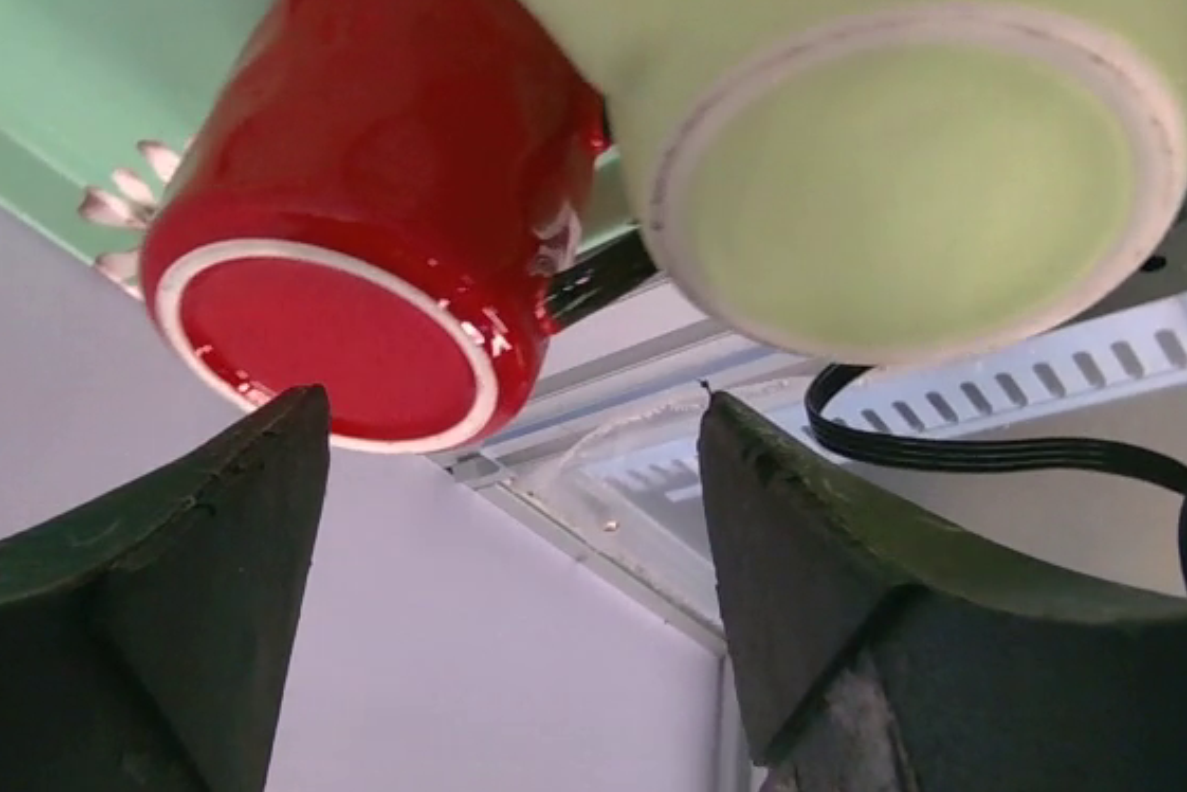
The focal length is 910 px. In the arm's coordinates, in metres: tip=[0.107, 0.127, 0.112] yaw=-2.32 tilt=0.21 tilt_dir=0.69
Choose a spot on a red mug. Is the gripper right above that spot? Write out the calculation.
Red mug: pixel (364, 227)
Where the gripper would land: (547, 267)
Gap right in the picture ≈ -0.028 m
Gap up in the picture ≈ 0.017 m
Picture right, in the arm's axes = (cos(yaw), sin(yaw)) = (cos(-2.32), sin(-2.32)) = (-0.681, -0.732)
Picture up, in the arm's axes = (-sin(yaw), cos(yaw)) = (0.732, -0.681)
Move = gap right × picture right + gap up × picture up = -0.028 × (-0.681, -0.732) + 0.017 × (0.732, -0.681) = (0.032, 0.009) m
New position = tip + move = (0.107, 0.127) + (0.032, 0.009) = (0.139, 0.136) m
Length of the move = √(0.032² + 0.009²) = 0.033 m
Lined up (within 0.02 m)? 0.033 ≥ 0.02, so no
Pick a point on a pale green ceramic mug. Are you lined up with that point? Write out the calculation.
Pale green ceramic mug: pixel (883, 11)
Where the gripper would land: (547, 267)
Gap right in the picture ≈ 0.037 m
Gap up in the picture ≈ 0.078 m
Picture right, in the arm's axes = (cos(yaw), sin(yaw)) = (cos(-2.32), sin(-2.32)) = (-0.681, -0.732)
Picture up, in the arm's axes = (-sin(yaw), cos(yaw)) = (0.732, -0.681)
Move = gap right × picture right + gap up × picture up = 0.037 × (-0.681, -0.732) + 0.078 × (0.732, -0.681) = (0.032, -0.080) m
New position = tip + move = (0.107, 0.127) + (0.032, -0.080) = (0.139, 0.047) m
Length of the move = √(0.032² + (-0.080)²) = 0.086 m
Lined up (within 0.02 m)? 0.086 ≥ 0.02, so no
